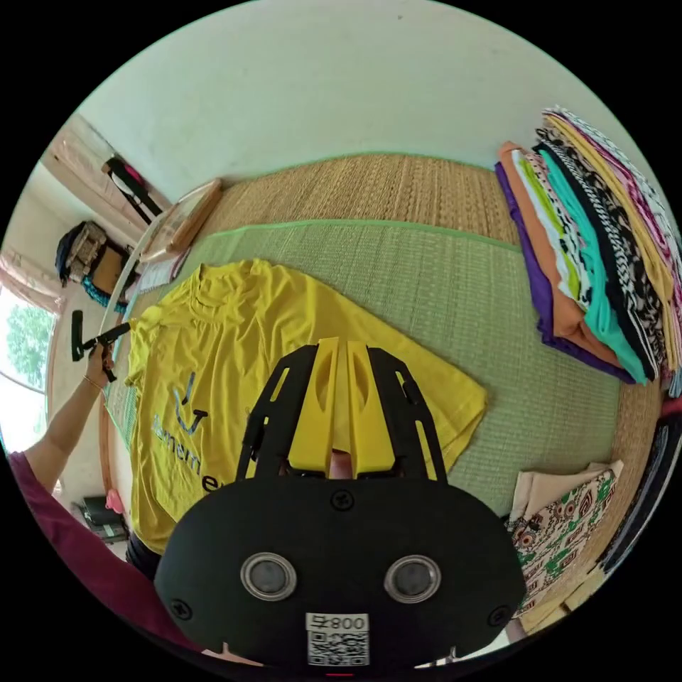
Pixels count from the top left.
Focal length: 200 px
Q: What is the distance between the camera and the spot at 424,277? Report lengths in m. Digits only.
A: 0.25
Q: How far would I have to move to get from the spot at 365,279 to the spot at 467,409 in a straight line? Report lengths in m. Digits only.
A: 0.21
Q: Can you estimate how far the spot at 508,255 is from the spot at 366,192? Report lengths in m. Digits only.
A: 0.27
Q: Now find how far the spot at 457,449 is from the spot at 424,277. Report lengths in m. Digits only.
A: 0.22
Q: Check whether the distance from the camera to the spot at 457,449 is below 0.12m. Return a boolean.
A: false
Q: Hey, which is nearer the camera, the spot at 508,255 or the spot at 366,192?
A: spot at 508,255
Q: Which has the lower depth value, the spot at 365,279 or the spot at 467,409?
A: spot at 467,409
